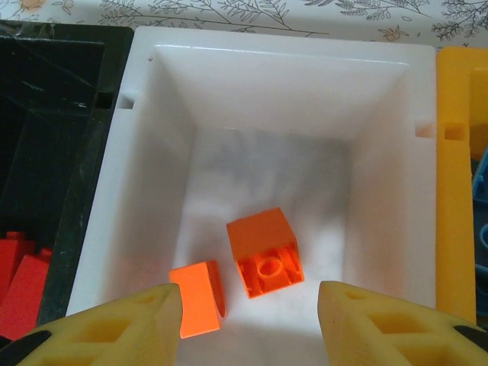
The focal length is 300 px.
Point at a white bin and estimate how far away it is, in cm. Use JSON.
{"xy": [282, 57], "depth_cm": 11.9}
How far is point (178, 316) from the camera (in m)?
0.091
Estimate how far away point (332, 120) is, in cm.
16.1
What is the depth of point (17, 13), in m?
0.228
